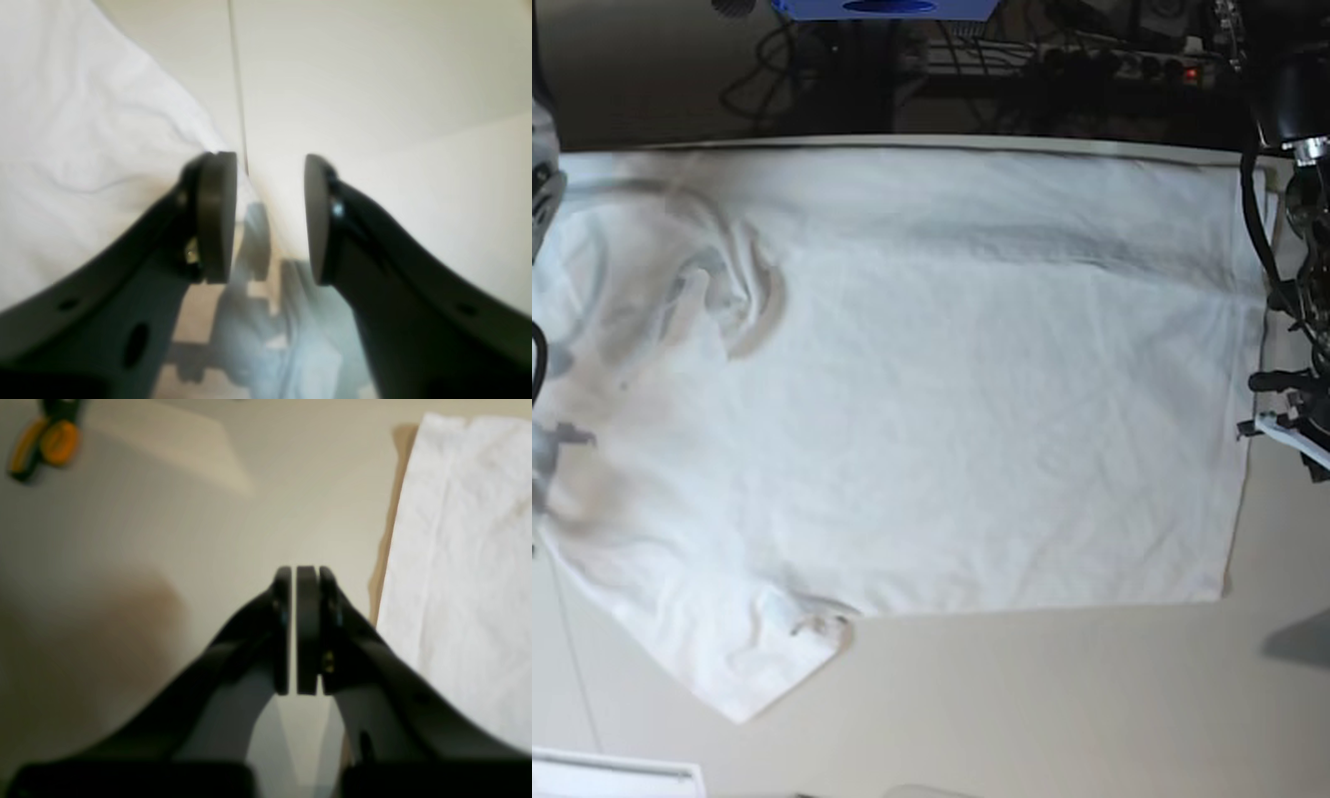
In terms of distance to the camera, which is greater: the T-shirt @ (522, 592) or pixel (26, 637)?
pixel (26, 637)
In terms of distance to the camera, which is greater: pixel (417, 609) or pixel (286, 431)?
pixel (286, 431)
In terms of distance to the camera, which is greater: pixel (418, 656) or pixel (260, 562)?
pixel (260, 562)
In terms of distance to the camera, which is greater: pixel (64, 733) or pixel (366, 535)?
pixel (64, 733)
